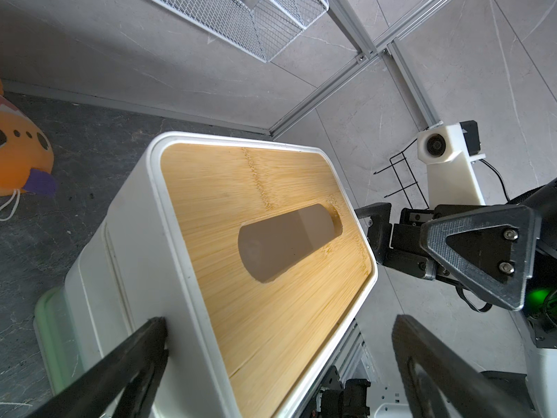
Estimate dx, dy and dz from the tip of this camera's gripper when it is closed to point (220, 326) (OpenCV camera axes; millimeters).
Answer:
(-24, -4, -4)

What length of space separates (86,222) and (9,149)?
0.137 meters

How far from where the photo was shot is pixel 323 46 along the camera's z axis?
1.997ft

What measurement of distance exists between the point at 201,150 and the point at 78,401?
9.2 cm

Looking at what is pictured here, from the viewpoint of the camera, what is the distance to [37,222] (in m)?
0.338

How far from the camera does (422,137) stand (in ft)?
0.740

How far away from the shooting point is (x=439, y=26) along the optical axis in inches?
23.87

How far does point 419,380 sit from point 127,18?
538 mm

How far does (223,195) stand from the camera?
0.386ft

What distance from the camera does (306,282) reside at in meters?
0.138

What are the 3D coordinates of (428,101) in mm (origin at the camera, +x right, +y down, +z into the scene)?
(414, -278, 628)

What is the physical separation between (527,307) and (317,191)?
0.825ft

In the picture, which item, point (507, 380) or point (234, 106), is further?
point (234, 106)

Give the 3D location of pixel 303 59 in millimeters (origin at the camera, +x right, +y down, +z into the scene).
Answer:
(67, -382, 623)

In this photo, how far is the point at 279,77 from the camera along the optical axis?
654mm

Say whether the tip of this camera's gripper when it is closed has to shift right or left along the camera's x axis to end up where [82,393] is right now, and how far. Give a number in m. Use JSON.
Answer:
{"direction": "left", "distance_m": 0.051}

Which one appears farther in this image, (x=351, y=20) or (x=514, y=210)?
(x=351, y=20)

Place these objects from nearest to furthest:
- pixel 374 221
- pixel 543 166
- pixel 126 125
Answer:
1. pixel 374 221
2. pixel 126 125
3. pixel 543 166

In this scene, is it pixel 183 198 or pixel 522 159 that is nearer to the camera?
pixel 183 198

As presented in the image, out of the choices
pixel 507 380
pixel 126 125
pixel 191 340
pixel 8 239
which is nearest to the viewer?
pixel 191 340

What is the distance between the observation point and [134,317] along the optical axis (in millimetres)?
116

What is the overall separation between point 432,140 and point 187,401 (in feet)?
0.845

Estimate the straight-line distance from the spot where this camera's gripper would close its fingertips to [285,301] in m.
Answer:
0.025

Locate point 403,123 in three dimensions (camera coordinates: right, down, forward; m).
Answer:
(0.373, -0.240, 0.685)

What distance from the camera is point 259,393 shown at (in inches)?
3.68

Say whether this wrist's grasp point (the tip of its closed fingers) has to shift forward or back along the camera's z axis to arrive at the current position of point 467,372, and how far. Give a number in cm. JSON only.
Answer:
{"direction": "back", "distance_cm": 3.2}

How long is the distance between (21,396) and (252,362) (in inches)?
14.53
